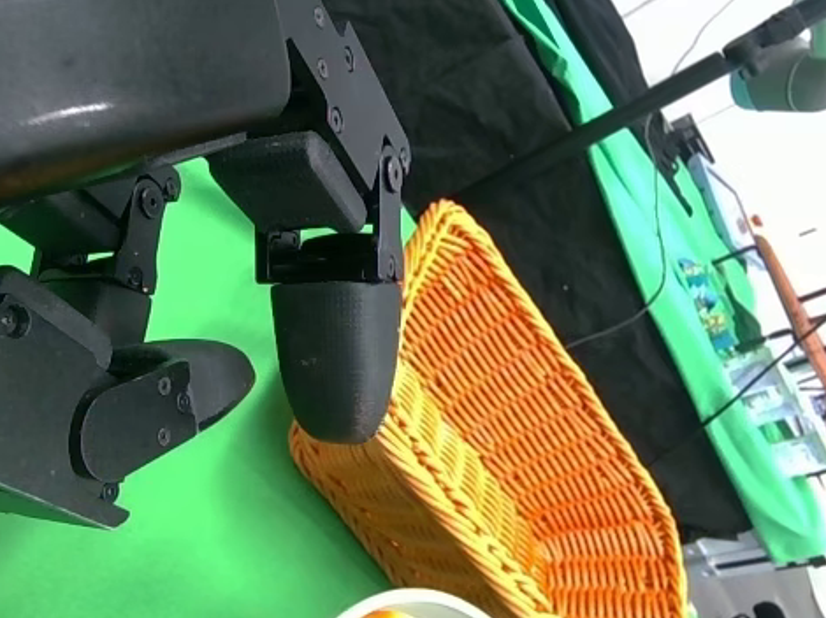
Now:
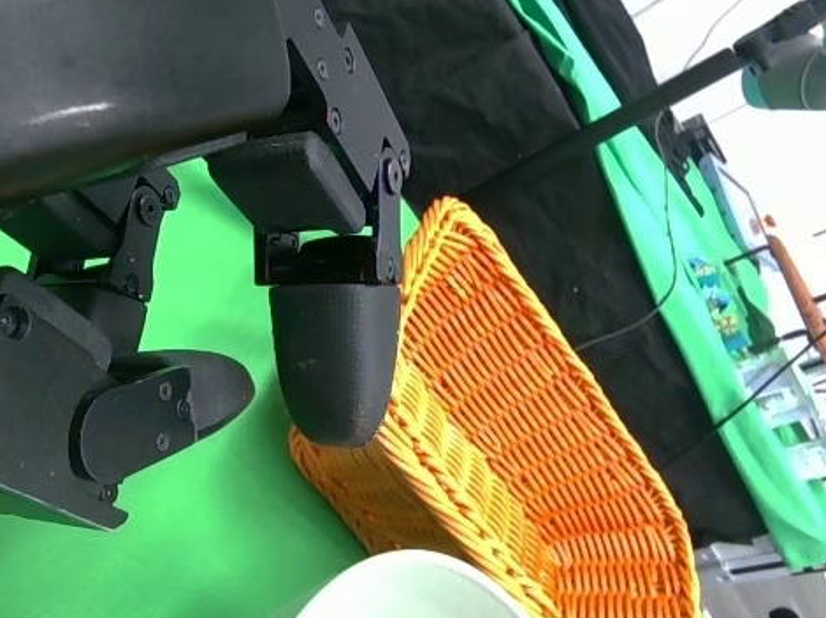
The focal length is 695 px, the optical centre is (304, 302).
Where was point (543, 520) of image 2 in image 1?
[535, 517]
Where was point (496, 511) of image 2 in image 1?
[489, 508]
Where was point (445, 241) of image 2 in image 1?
[441, 243]
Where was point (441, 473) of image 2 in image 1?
[439, 471]
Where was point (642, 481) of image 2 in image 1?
[631, 479]
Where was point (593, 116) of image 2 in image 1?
[585, 118]
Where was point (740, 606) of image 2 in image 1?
[725, 600]
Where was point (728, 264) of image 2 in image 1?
[716, 263]
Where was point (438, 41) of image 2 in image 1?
[432, 42]
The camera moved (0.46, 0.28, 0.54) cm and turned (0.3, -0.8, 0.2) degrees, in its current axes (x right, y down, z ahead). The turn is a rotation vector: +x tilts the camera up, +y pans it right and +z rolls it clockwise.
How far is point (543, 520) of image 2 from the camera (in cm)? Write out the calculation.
Match in image 1: (535, 517)
Lens distortion: small
Corrected for the turn = (535, 517) rotated by (-0.3, 0.8, -0.2) degrees = (547, 521)
Parallax in x = 547 - 543 = 4 px, too small to triangulate
Depth by eye ≈ 45.5 cm
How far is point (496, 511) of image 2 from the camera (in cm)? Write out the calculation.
Match in image 1: (489, 508)
Lens distortion: small
Corrected for the turn = (489, 508) rotated by (-0.3, 0.8, -0.2) degrees = (500, 512)
Parallax in x = 500 - 496 = 4 px, too small to triangulate
Depth by eye ≈ 42.6 cm
